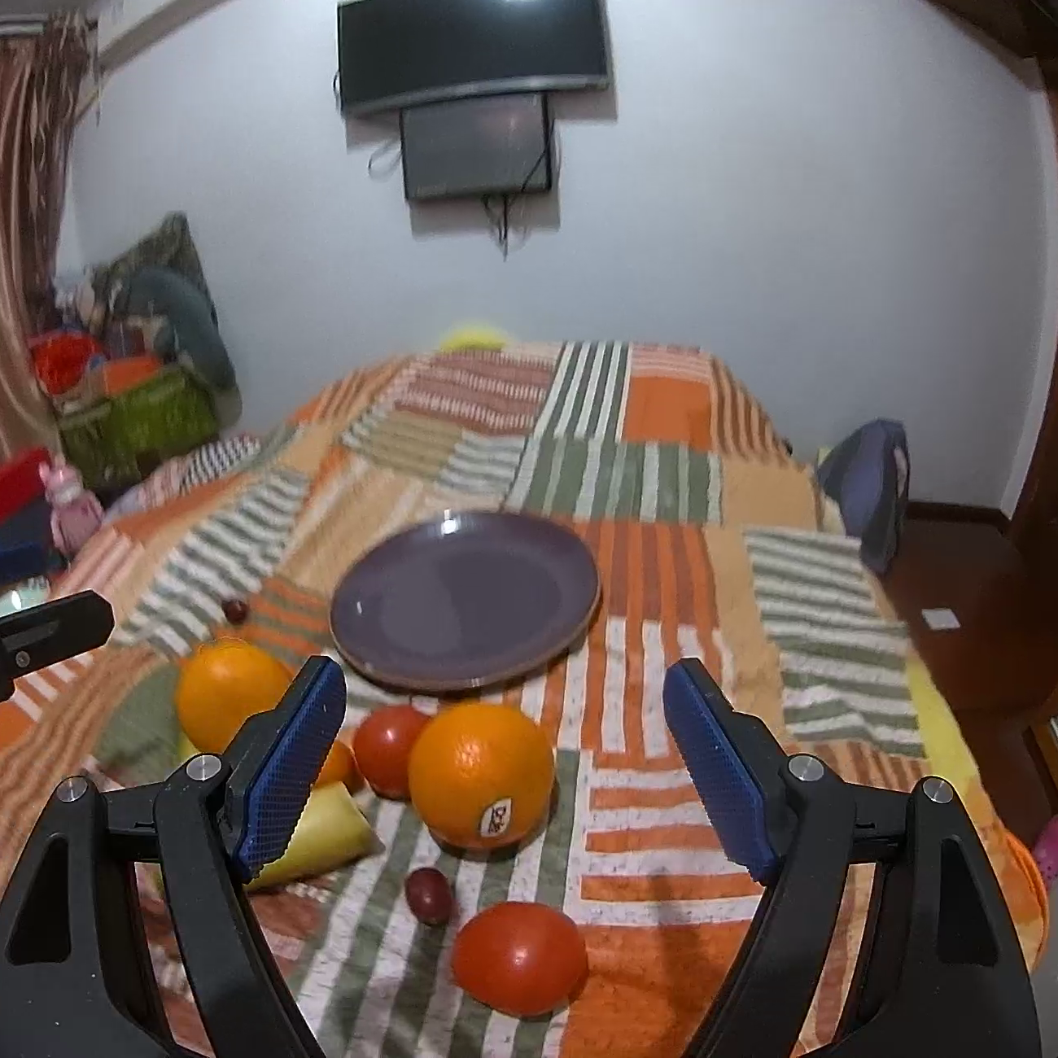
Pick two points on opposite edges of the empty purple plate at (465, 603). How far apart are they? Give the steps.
Real span ≈ 19.0 cm
Opposite edges: (336, 648), (594, 556)
Apparent span = sqrt((594 - 336)^2 + (648 - 556)^2) = 274 px
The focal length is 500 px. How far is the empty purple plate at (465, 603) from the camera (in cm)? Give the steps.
Depth = focal length * real span / apparent span = 500 * 19.0 / 274 = 34.7 cm
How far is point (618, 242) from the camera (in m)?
1.16
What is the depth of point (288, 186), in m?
1.16
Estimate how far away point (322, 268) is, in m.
1.30
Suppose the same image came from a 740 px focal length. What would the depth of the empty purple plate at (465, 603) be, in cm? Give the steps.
Depth = focal length * real span / apparent span = 740 * 19.0 / 274 = 51.3 cm
